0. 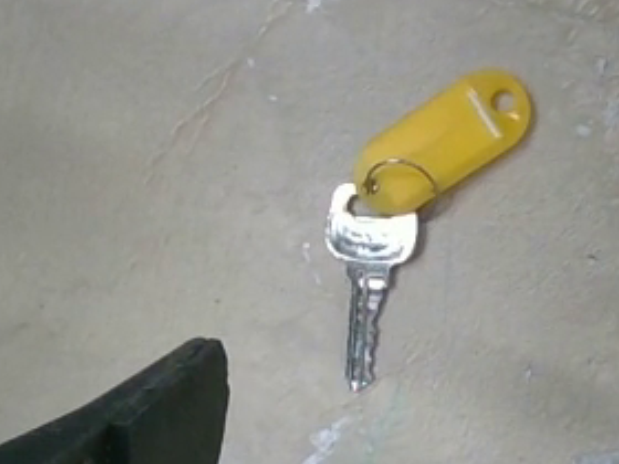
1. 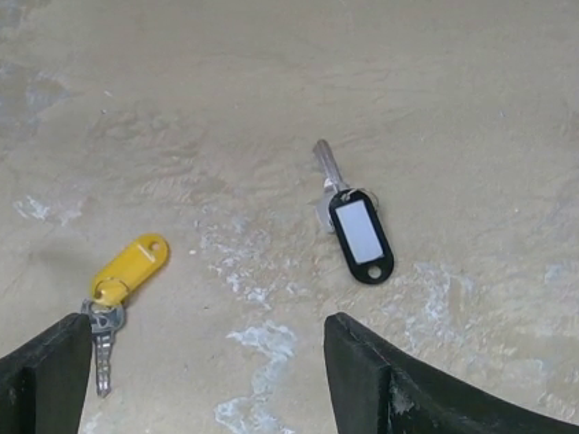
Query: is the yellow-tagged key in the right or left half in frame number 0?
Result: Right.
